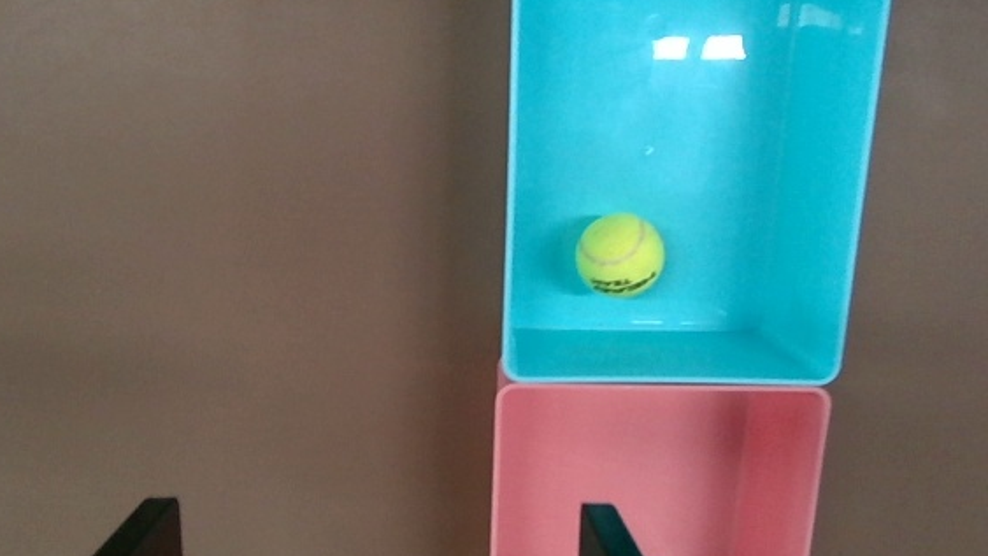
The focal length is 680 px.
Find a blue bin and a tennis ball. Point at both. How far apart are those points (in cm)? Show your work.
Blue bin: at (697, 39), depth ~ 52.6 cm
Tennis ball: at (620, 255), depth ~ 50.7 cm
Difference across the image ~ 18.1 cm
Depth difference = 52.6 - 50.7 = 1.9 cm
Distance = sqrt(difference across the image**2 + depth difference**2) = sqrt(18.1**2 + 1.9**2) = 18.2 cm
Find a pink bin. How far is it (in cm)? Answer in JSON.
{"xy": [709, 470], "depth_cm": 59.3}
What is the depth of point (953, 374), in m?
0.57
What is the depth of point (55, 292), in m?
0.57
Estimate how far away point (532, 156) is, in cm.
54.7
